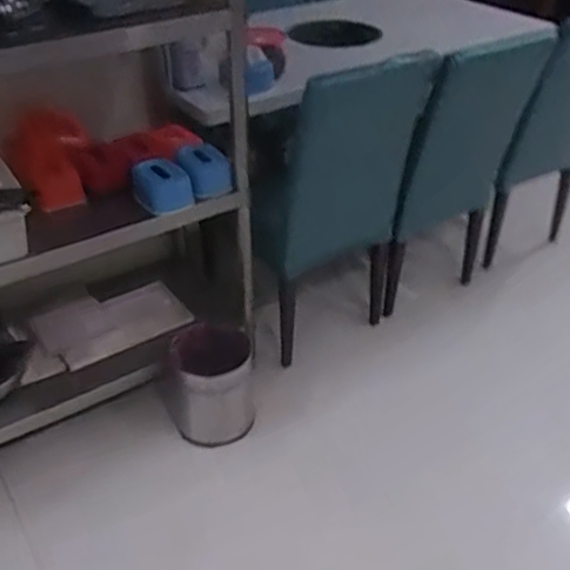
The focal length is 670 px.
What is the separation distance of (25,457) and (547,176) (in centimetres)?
168.8

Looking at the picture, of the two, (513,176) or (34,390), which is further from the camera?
(513,176)

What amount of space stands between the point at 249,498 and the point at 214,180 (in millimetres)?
816

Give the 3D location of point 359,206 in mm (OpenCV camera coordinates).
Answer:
(202, -215, 1846)

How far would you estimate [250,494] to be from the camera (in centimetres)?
172.5

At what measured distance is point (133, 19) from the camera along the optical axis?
1.133m

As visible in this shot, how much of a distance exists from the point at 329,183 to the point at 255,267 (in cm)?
33.8

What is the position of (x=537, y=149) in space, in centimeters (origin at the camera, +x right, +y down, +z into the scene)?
(73.0, -39.1, 196.6)

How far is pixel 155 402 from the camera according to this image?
5.592 ft

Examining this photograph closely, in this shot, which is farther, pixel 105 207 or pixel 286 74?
pixel 286 74

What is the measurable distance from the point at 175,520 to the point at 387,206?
3.253 ft

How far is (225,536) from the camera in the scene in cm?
166.5

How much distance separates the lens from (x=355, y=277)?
77.55 inches

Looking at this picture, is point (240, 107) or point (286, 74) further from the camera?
point (286, 74)

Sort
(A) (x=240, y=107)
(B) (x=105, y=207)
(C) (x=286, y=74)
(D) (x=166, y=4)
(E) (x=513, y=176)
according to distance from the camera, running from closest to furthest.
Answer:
(D) (x=166, y=4) → (B) (x=105, y=207) → (A) (x=240, y=107) → (C) (x=286, y=74) → (E) (x=513, y=176)

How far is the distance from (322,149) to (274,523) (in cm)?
95.5

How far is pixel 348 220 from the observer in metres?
1.869

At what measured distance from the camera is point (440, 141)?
181.2cm

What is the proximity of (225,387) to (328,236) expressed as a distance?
0.533 m

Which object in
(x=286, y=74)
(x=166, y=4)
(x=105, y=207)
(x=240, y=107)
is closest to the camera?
(x=166, y=4)

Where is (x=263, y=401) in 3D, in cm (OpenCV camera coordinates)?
(-6.0, 33.0, 189.8)

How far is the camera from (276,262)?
1.920 metres

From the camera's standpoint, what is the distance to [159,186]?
4.844 ft
